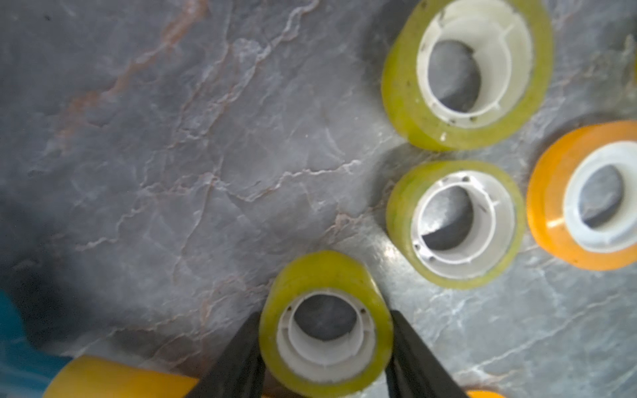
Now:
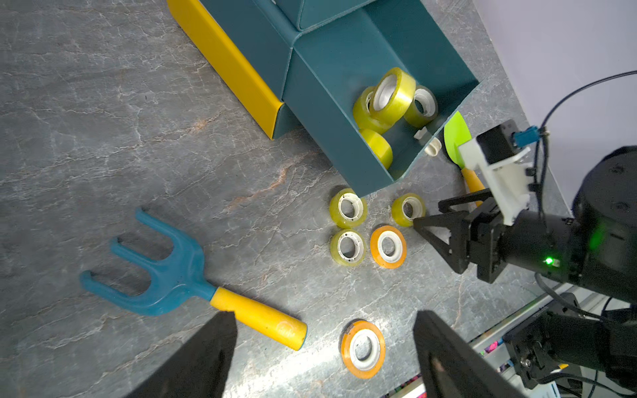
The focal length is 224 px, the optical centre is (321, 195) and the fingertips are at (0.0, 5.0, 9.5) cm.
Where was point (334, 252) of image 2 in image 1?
[400, 240]
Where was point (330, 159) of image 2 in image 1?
out of view
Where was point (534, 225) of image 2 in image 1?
out of view
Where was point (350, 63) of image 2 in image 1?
out of view
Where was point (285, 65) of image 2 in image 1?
out of view
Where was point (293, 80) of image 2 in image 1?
out of view
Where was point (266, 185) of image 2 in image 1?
[152, 38]
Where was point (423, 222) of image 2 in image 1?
out of view
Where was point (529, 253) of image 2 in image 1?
out of view
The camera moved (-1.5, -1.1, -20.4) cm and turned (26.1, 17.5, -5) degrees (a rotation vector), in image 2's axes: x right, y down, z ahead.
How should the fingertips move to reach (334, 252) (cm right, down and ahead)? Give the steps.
Same point in image 1: (400, 240)
Lens distortion: small
Without the rotation = (400, 240) rotated by (-26.1, -17.5, 5) degrees = (327, 365)
Parallax in y = 365 − 252 = 113 px
Pixels from centre = 365 − 195 = 170 px
Depth = (focal length × move down − pixels from centre × move ahead) / parallax = (224 × (-1.1) − 170 × (-20.4)) / 113 = (-246.4 − (-3468)) / 113 = 3221.6 / 113 = 28.5 cm
Right of the camera ≈ 1.7 cm
Down from the camera ≈ 6.7 cm
From the fingertips = (right, down, depth) − fingertips = (1.7, 6.7, 28.5) − (0.0, 5.0, 9.5) = (1.7, 1.7, 19.0) cm
Between the fingers? no
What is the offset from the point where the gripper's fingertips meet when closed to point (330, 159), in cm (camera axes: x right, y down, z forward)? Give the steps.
Same point in image 1: out of view, so can't triangulate
Depth ≈ 22.3 cm
Right of the camera ≈ 1.0 cm
Down from the camera ≈ -3.4 cm
From the fingertips = (right, down, depth) − fingertips = (1.0, -3.4, 22.3) − (0.0, 5.0, 9.5) = (1.0, -8.4, 12.8) cm
Between the fingers? no
